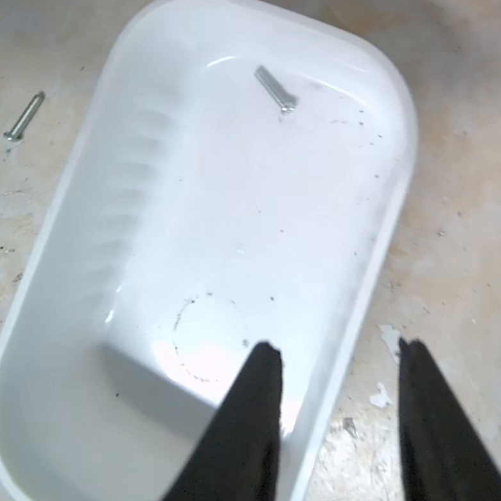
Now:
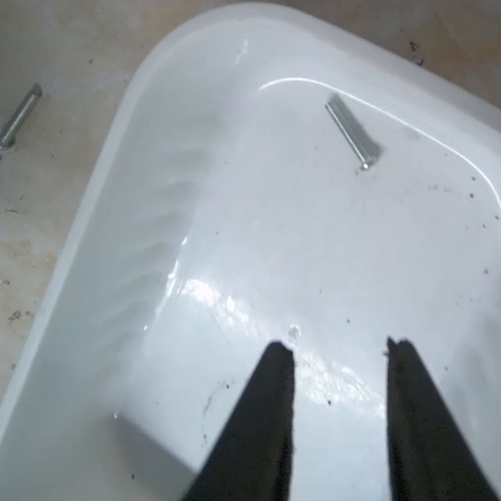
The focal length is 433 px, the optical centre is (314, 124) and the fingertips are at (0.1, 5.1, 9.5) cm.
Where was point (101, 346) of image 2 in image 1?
[87, 282]
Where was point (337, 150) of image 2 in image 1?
[265, 104]
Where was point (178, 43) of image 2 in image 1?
[143, 19]
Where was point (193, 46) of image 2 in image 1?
[155, 21]
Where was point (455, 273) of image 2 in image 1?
[354, 181]
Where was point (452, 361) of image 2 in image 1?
[358, 245]
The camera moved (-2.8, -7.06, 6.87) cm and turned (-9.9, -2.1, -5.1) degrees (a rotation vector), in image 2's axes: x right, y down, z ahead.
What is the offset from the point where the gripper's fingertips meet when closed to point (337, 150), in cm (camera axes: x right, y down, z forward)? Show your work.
In image 1: (265, 104)
Lens distortion: small
With the camera's turn undone = (265, 104) rotated by (9.9, 2.1, 5.1) degrees = (285, 24)
Parallax in y = 24 − 150 = -126 px
Pixels from centre = 24 − 124 = -100 px
Depth = (focal length × move down − pixels from centre × move ahead) ÷ parallax = (433 × (-7.06) − (-100) × 6.87) ÷ (-126) = (-3056.98 − (-687)) ÷ (-126) = -2369.98 ÷ (-126) = 18.8 cm
Right of the camera = (x − centre x) × depth ÷ focal length = (337 − 314) × 18.8 ÷ 433 = 1.0 cm
Down from the camera = (y − centre y) × depth ÷ focal length = (150 − 124) × 18.8 ÷ 433 = 1.1 cm
Offset = (right, down, depth) − fingertips = (1.0, 1.1, 18.8) − (0.1, 5.1, 9.5) = (0.9, -4.0, 9.3) cm
Would the fingertips close on that exact spot? no
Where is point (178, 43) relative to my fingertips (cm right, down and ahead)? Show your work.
In image 1: (143, 19)
Lens distortion: small
With the camera's turn undone = (143, 19) rotated by (9.9, 2.1, 5.1) degrees = (165, -78)
Parallax in y = -78 − 43 = -121 px
Pixels from centre = -78 − 124 = -202 px
Depth = (focal length × move down − pixels from centre × move ahead) ÷ parallax = (433 × (-7.06) − (-202) × 6.87) ÷ (-121) = (-3056.98 − (-1387.74)) ÷ (-121) = -1669.24 ÷ (-121) = 13.8 cm
Right of the camera ≈ -4.4 cm
Down from the camera ≈ -2.4 cm
Offset = (right, down, depth) − fingertips = (-4.4, -2.4, 13.8) − (0.1, 5.1, 9.5) = (-4.5, -7.5, 4.3) cm
Would the fingertips close on that exact spot? no
